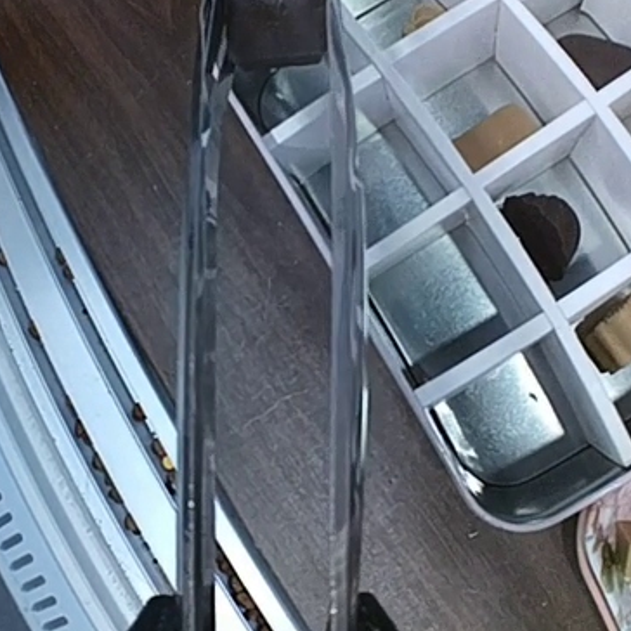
[request] To keep away from the white divided box located at (534,429), should the gripper head left or head right?
[reply] Left.
[request] Would the fingertips undershoot the white divided box located at (534,429) if the gripper advanced 20 cm? Answer yes or no.
[reply] No.
